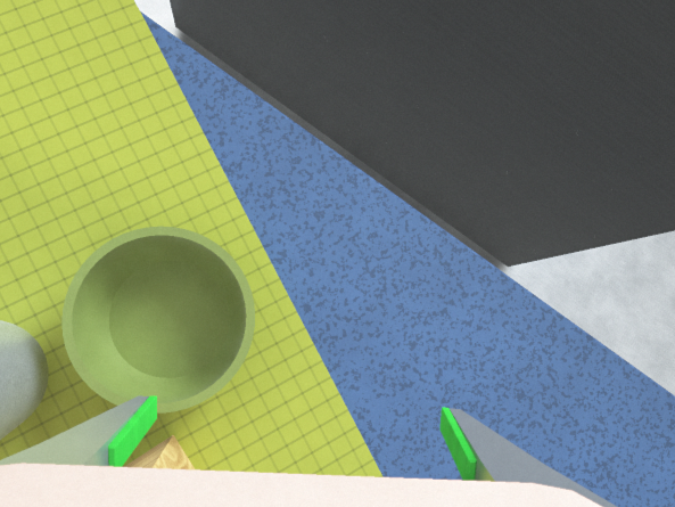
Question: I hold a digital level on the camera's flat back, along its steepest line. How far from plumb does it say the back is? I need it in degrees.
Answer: approximately 77°

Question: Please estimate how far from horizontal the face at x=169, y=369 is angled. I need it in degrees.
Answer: approximately 0°

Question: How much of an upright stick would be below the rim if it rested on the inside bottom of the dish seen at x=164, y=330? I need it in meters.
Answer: approximately 0.029 m

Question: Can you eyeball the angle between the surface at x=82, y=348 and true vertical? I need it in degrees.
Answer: approximately 5°

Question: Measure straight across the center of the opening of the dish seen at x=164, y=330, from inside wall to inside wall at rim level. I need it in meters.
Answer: approximately 0.075 m

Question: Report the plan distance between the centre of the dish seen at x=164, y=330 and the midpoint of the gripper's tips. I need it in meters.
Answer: approximately 0.062 m

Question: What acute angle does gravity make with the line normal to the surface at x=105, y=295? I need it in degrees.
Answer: approximately 61°

